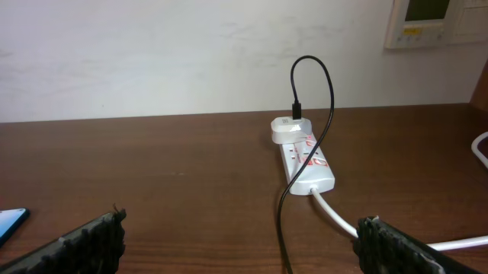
how far left or right do the fingers have to go to be in line with the phone at x=12, y=216
Tell me briefly.
Estimate: 31.4 centimetres left.
How much more must the gripper move forward for its fingers to be level with the phone at x=12, y=216? Answer in a sentence.
The phone at x=12, y=216 is 18.5 centimetres ahead.
